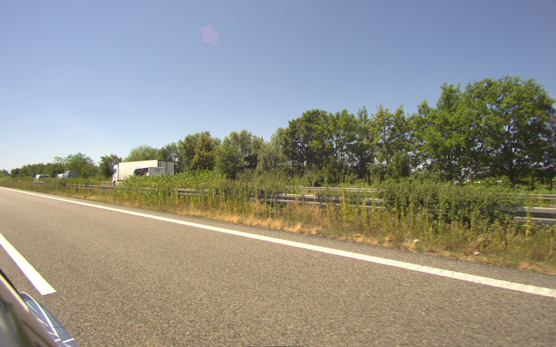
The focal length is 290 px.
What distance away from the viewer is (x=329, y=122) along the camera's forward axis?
3488 centimetres

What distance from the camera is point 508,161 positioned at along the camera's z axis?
77.9 feet

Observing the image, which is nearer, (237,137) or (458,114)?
(458,114)

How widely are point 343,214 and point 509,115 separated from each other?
76.5ft

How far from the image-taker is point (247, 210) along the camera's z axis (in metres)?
9.75

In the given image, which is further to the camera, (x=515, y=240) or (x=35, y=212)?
(x=35, y=212)

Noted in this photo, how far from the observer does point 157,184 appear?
15.0m

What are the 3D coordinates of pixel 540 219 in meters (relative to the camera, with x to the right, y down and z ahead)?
(4.97, 0.85, 5.39)

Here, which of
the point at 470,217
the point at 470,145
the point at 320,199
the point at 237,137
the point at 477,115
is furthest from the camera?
the point at 237,137

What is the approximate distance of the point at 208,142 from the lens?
52.8m

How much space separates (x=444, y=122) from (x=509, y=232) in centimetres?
2526

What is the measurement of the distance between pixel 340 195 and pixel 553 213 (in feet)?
14.2

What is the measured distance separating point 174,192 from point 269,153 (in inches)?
1085

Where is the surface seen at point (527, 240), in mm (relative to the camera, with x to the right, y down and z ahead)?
(4580, 1186, 5209)

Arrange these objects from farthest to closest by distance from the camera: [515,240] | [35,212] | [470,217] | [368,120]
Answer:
[368,120] > [35,212] > [470,217] > [515,240]

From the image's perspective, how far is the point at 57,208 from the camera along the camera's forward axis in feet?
44.3

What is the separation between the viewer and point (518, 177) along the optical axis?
23.6 metres

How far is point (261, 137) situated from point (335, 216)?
135ft

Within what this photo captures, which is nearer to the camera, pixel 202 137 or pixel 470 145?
pixel 470 145

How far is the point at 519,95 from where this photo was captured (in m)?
22.7

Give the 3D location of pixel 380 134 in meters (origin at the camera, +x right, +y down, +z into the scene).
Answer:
(11.44, -3.99, 30.93)

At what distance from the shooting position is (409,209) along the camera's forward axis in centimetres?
677

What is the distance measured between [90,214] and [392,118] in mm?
28158
